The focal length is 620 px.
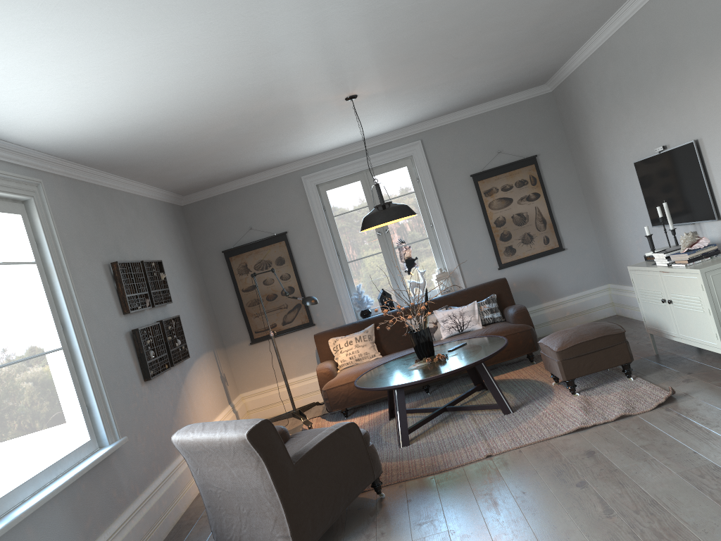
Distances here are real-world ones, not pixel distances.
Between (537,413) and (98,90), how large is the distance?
11.7 ft

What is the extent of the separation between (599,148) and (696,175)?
1778 millimetres

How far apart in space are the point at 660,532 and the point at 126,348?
3.71 m

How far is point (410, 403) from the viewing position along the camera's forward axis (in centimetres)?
590

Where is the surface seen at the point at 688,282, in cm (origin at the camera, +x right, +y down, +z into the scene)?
(219, 10, 417)

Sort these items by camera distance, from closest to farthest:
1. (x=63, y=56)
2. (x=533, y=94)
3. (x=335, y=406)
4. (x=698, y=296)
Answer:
(x=63, y=56)
(x=698, y=296)
(x=335, y=406)
(x=533, y=94)

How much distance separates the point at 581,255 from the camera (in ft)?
23.5

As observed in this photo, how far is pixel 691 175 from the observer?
4674mm

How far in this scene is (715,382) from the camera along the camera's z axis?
409 centimetres

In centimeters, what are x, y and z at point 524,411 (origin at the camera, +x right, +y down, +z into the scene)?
(122, 108, 465)

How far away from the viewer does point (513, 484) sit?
3.47 metres

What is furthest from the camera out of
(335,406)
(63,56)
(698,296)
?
(335,406)

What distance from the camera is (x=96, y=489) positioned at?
3.72 meters

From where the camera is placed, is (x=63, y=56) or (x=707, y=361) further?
(x=707, y=361)

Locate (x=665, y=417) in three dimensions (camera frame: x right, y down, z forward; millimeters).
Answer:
(1842, 911, 3769)

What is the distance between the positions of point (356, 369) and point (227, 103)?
2893 millimetres

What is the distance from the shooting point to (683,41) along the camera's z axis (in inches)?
170

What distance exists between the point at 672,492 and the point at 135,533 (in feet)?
10.2

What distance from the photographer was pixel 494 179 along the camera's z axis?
23.4 feet

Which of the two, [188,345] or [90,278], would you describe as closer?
[90,278]

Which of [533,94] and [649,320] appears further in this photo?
[533,94]

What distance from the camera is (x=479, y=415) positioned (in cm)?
488

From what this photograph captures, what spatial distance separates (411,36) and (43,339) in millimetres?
3069
